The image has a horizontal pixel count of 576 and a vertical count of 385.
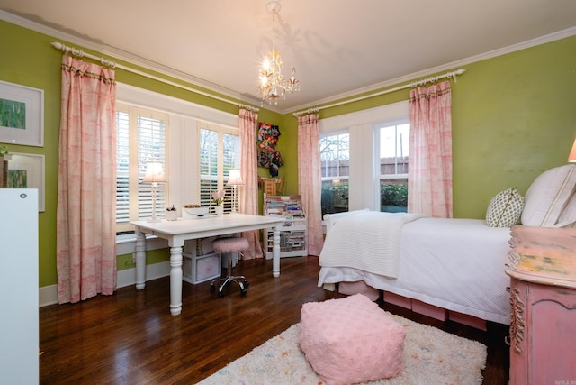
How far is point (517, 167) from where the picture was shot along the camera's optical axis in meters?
2.62

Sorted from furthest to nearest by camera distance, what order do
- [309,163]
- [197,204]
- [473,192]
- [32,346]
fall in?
1. [309,163]
2. [197,204]
3. [473,192]
4. [32,346]

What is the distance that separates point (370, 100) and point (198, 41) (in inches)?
94.6

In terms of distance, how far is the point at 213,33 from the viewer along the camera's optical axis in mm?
2391

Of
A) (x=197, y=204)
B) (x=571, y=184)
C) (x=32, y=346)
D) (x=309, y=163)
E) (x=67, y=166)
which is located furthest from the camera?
(x=309, y=163)

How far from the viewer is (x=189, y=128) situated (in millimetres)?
3330

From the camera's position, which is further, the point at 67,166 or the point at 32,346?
the point at 67,166

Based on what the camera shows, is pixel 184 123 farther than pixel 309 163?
No

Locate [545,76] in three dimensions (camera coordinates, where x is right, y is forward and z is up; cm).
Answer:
(256, 247, 115)

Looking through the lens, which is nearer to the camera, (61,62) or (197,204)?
(61,62)

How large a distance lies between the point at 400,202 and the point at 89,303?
12.3 feet

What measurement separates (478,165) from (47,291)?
461 centimetres

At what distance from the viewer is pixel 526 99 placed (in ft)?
8.43

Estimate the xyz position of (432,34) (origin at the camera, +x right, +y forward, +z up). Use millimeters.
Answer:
(1392, 2398, 1518)

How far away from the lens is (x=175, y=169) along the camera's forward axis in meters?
3.20

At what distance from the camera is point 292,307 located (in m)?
2.28

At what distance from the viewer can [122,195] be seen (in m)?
2.80

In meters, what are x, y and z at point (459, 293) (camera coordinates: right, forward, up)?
(1.29, 1.87, -0.76)

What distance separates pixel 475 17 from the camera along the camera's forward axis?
2164 mm

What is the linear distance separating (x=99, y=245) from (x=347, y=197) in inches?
129

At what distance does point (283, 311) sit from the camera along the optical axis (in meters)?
2.21

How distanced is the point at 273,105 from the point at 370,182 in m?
2.16

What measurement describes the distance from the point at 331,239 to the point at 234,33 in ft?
7.34
